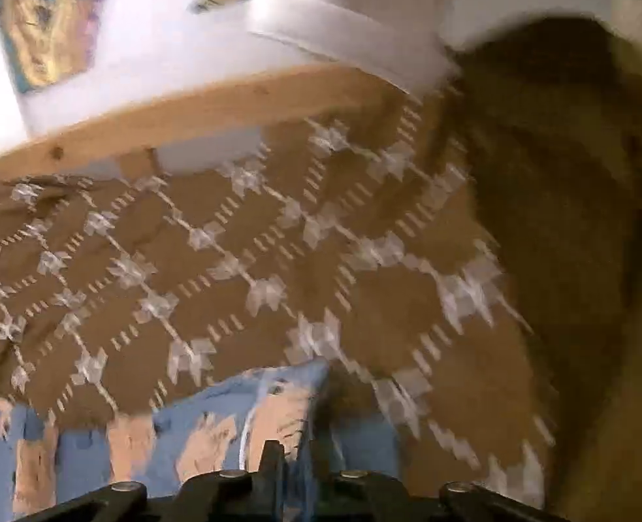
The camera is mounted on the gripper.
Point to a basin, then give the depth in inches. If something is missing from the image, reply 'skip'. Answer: skip
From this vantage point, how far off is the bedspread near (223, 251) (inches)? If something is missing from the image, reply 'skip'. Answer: 16.3 inches
